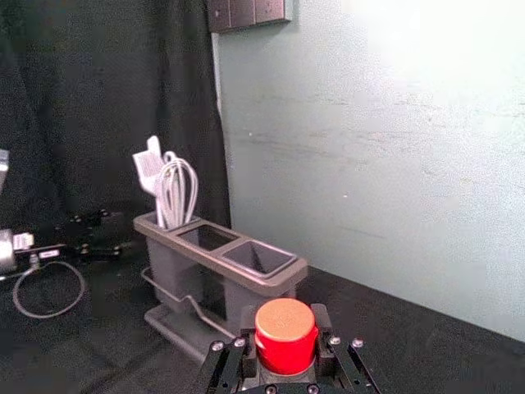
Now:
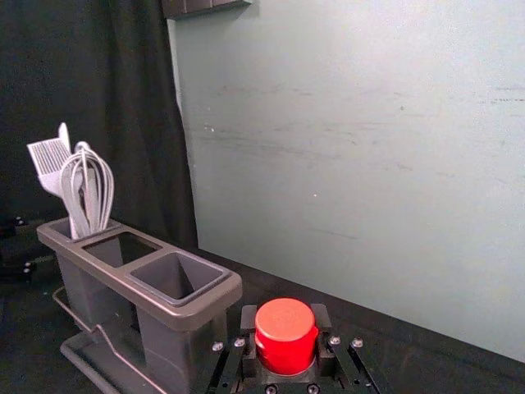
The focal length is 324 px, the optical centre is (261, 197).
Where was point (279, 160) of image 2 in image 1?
[312, 163]
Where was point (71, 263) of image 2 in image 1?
[166, 247]
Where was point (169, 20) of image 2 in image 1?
[213, 33]
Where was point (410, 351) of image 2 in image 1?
[433, 332]
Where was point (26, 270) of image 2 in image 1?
[116, 253]
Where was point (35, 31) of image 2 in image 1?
[101, 48]
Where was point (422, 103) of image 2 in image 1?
[448, 115]
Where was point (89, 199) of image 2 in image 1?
[174, 197]
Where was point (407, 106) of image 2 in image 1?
[434, 117]
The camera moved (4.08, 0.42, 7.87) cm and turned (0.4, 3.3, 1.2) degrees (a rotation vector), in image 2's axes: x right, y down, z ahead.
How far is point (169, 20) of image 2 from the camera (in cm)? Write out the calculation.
Same point in image 1: (213, 33)
Lens distortion: small
Corrected for the turn = (213, 33) rotated by (-0.4, -3.3, -1.2) degrees = (191, 35)
Shift in x = 191 - 169 = 22 px
Pixels from centre = 191 - 261 = -70 px
Depth = (focal length × move right - pixels from centre × move ahead) / shift = (324 × 4.08 - (-70) × 7.87) / 22 = (1321.92 - (-550.9)) / 22 = 1872.82 / 22 = 85.1 cm
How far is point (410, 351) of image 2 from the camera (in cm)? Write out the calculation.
Same point in image 1: (433, 332)
Lens distortion: small
Corrected for the turn = (433, 332) rotated by (-0.4, -3.3, -1.2) degrees = (413, 327)
Shift in y = 327 - 351 = -24 px
Pixels from centre = 327 - 197 = 130 px
Depth = (focal length × move down - pixels from centre × move ahead) / shift = (324 × 0.42 - 130 × 7.87) / (-24) = (136.08 - 1023.1) / (-24) = -887.02 / (-24) = 37.0 cm
